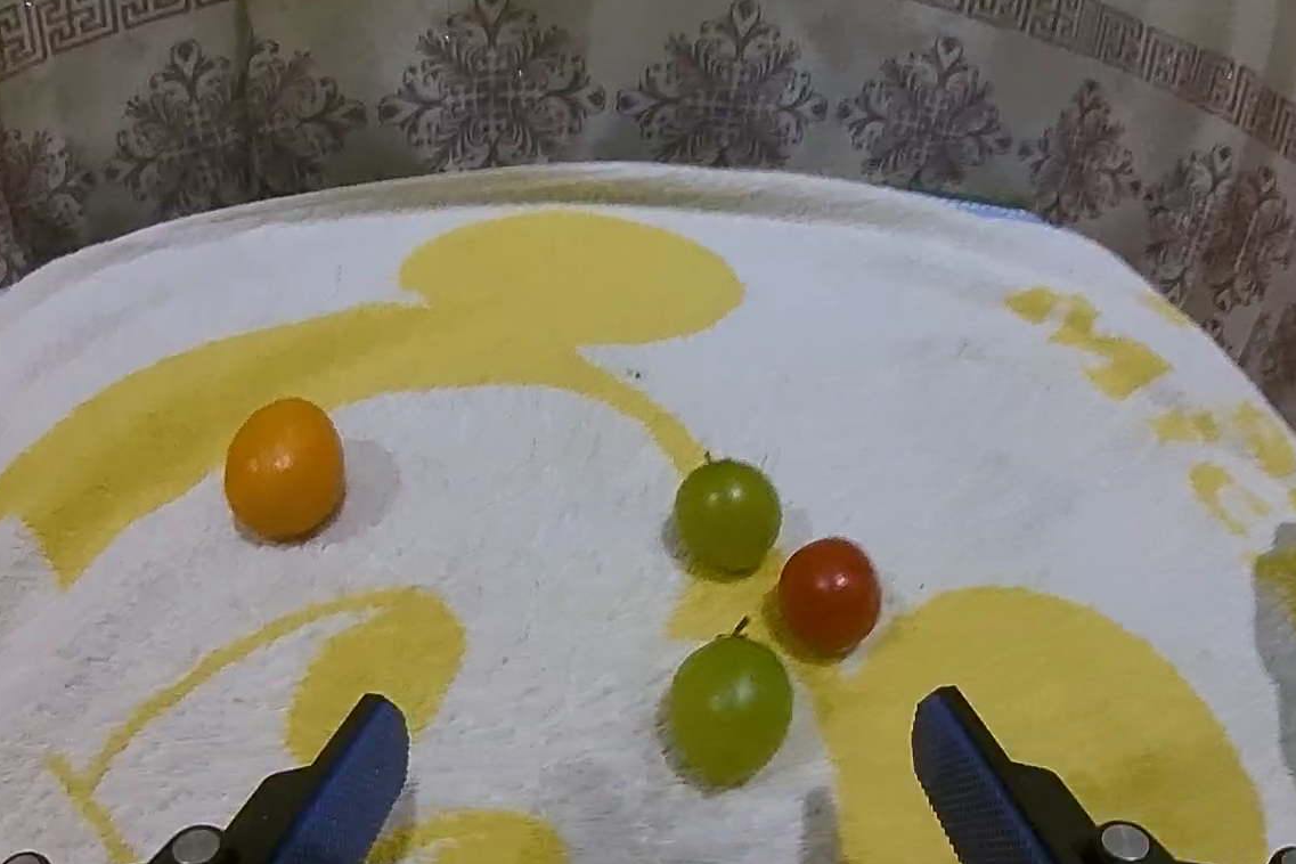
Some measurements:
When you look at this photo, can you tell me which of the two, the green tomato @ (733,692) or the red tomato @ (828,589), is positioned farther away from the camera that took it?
red tomato
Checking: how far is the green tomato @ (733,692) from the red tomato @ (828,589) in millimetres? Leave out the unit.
39
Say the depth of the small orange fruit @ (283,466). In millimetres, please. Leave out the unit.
174
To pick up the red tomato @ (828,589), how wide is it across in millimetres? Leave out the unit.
26
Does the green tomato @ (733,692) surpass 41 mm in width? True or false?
False.
